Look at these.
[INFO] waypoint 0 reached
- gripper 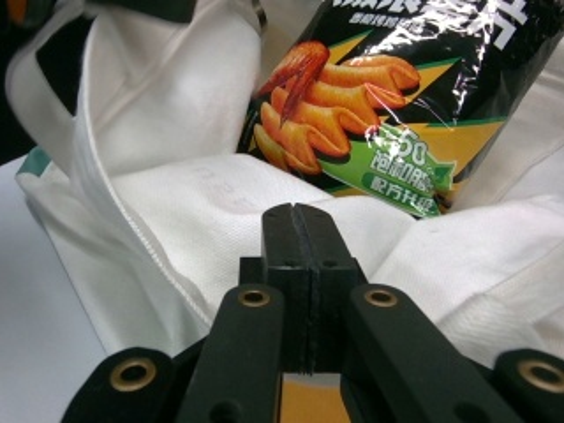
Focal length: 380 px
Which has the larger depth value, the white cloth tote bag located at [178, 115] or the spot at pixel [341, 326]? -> white cloth tote bag located at [178, 115]
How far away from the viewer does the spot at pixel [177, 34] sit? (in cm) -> 18.5
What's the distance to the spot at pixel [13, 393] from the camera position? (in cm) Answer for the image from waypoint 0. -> 18.2
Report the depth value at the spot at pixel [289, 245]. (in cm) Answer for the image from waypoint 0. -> 8.7
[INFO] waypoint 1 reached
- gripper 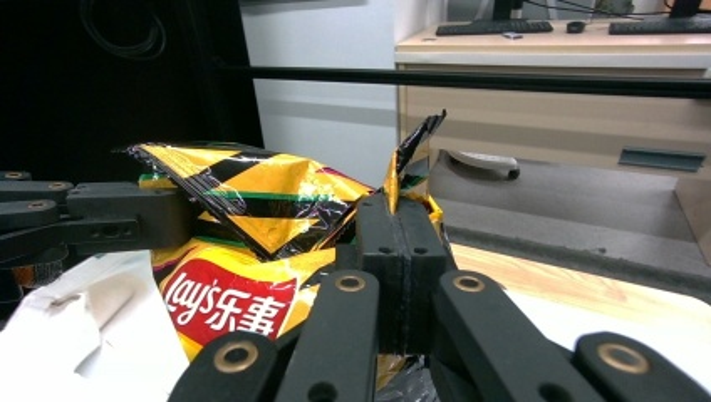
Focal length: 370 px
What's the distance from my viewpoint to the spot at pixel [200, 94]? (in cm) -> 151.5
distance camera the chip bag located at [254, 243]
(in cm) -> 14.9
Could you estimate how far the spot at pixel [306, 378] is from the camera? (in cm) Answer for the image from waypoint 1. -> 4.7
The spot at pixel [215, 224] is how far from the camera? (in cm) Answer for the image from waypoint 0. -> 12.4
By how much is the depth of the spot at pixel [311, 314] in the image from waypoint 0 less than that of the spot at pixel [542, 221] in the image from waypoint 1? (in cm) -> 148.1
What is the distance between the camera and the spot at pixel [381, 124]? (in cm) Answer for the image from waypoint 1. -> 156.3
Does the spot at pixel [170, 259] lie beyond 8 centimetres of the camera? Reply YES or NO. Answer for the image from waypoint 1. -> YES
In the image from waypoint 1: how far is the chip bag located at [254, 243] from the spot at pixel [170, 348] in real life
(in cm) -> 35.6
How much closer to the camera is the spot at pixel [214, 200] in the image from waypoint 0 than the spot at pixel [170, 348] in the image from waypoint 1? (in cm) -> 28.0
